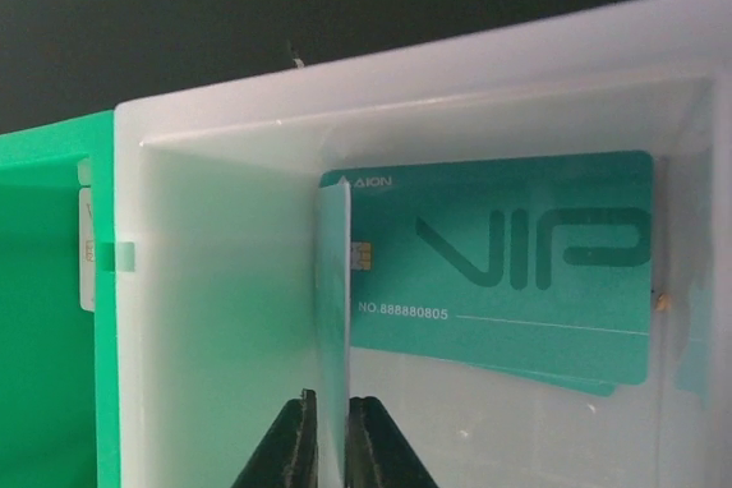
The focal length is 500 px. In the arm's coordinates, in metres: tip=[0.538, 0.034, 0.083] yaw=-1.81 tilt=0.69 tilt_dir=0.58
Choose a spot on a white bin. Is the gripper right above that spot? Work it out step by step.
White bin: at (555, 469)
Spot straight below the gripper: (428, 365)
Gap right in the image ≈ 0.032 m
Gap up in the image ≈ -0.028 m
Image right, in the arm's axes = (cos(yaw), sin(yaw)) = (cos(-1.81), sin(-1.81)) = (-0.237, -0.972)
Image up, in the arm's axes = (-sin(yaw), cos(yaw)) = (0.972, -0.237)
Move = gap right × image right + gap up × image up = 0.032 × (-0.237, -0.972) + (-0.028) × (0.972, -0.237) = (-0.035, -0.024) m
New position = tip + move = (0.538, 0.034) + (-0.035, -0.024) = (0.503, 0.010) m
Distance to move = √((-0.035)² + (-0.024)²) = 0.042 m
Lined up (within 0.02 m)? 0.042 ≥ 0.02, so no
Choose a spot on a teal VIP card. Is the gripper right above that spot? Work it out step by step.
Teal VIP card: at (503, 265)
Spot straight below the gripper: (428, 365)
Gap right in the image ≈ 0.021 m
Gap up in the image ≈ 0.029 m
Image right, in the arm's axes = (cos(yaw), sin(yaw)) = (cos(-1.81), sin(-1.81)) = (-0.237, -0.972)
Image up, in the arm's axes = (-sin(yaw), cos(yaw)) = (0.972, -0.237)
Move = gap right × image right + gap up × image up = 0.021 × (-0.237, -0.972) + 0.029 × (0.972, -0.237) = (0.023, -0.027) m
New position = tip + move = (0.538, 0.034) + (0.023, -0.027) = (0.561, 0.007) m
Distance to move = √(0.023² + (-0.027)²) = 0.035 m
Lined up (within 0.02 m)? 0.035 ≥ 0.02, so no
